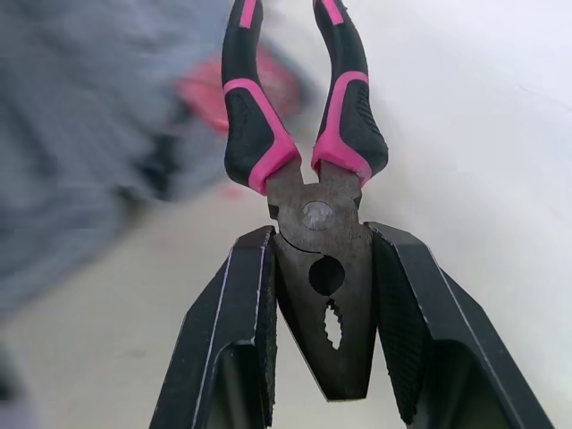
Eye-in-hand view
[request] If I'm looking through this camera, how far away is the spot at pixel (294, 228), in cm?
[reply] 8.8 cm.
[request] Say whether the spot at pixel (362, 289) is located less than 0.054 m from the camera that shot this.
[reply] No.
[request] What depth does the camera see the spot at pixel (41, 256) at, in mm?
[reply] 165 mm.
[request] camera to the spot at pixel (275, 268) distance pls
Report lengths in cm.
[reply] 8.6 cm.
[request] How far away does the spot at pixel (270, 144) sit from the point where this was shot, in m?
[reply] 0.098 m.
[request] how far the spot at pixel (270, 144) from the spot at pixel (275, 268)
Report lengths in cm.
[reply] 3.5 cm.
